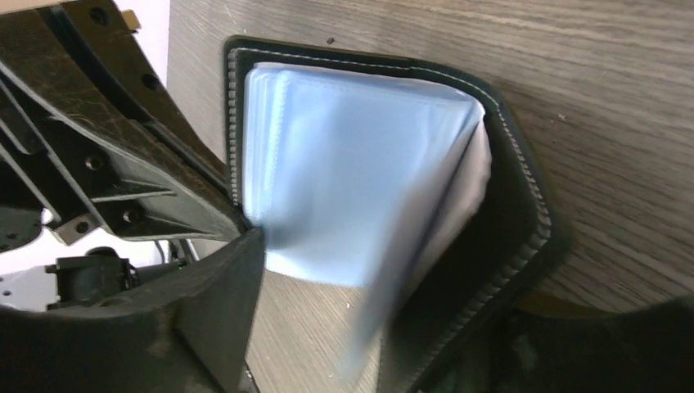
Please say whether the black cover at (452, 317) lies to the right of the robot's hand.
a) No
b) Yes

b) Yes

